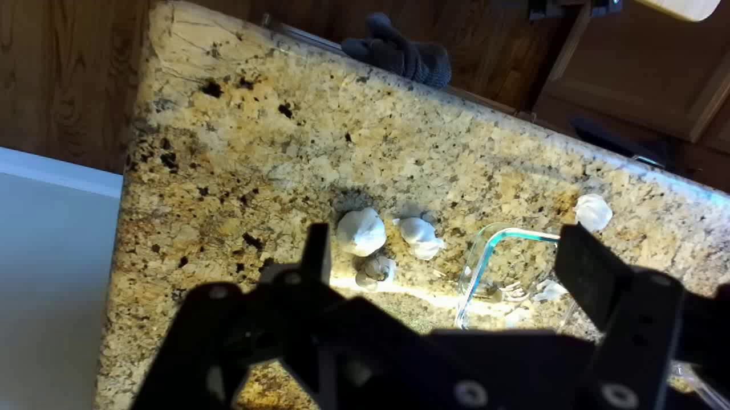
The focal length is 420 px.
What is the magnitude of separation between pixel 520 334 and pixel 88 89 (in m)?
1.53

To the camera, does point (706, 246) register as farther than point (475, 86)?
No

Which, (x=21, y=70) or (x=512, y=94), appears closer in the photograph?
(x=21, y=70)

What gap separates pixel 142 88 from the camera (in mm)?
429

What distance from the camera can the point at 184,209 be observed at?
495 mm

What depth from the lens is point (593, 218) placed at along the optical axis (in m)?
0.59

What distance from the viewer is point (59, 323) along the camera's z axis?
31.29 inches

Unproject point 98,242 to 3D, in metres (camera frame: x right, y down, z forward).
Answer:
(-0.659, 0.089, 1.025)

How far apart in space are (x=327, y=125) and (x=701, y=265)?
0.64 meters

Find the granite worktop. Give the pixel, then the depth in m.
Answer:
(307,159), 0.493 m

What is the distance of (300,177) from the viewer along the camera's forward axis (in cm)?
50.2

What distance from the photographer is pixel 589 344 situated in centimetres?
9.4

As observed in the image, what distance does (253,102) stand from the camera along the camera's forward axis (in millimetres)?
452

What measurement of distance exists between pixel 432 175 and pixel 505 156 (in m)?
0.10

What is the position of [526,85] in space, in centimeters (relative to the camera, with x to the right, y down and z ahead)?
(58.1, -44.5, 153.5)

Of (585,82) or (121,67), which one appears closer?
(121,67)

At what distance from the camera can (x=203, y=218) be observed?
50.4cm

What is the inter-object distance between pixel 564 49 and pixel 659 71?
0.30 metres
